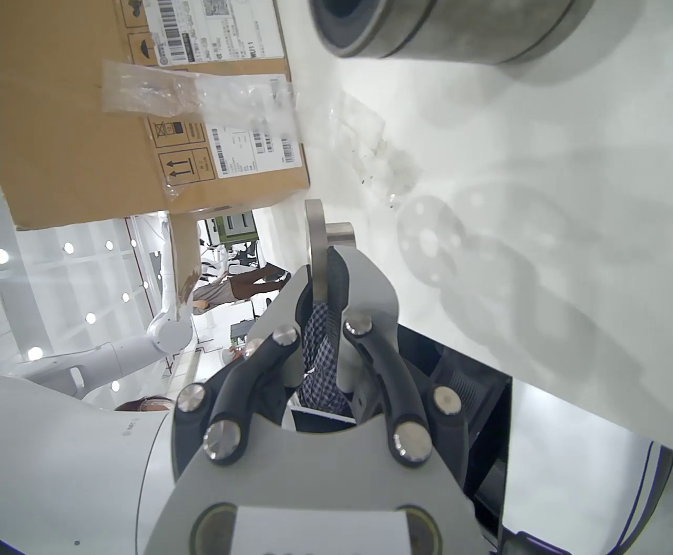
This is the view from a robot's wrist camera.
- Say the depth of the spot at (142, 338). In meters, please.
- About 0.639 meters
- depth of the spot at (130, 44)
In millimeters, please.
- About 215 millimeters
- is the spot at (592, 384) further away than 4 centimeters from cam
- Yes
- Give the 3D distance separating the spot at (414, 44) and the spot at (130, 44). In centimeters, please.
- About 30.4 centimeters
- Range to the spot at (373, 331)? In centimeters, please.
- About 8.4 centimeters
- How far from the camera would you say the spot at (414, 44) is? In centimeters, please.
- About 6.0 centimeters
